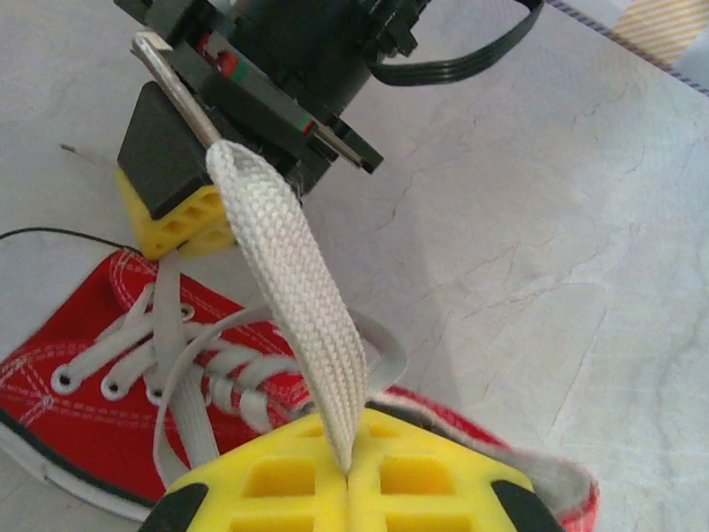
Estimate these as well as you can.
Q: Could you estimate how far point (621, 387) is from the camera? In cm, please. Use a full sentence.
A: Looking through the camera, point (621, 387) is about 26.4 cm away.
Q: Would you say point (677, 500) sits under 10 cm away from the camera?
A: No
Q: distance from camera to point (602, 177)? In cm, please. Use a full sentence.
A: The camera is separated from point (602, 177) by 37.8 cm.
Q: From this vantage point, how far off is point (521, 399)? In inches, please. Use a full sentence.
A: Looking through the camera, point (521, 399) is about 9.5 in away.
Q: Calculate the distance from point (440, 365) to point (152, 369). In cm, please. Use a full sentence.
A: The straight-line distance between point (440, 365) and point (152, 369) is 14.4 cm.
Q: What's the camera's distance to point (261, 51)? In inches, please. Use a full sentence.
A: Point (261, 51) appears at a camera distance of 5.8 in.
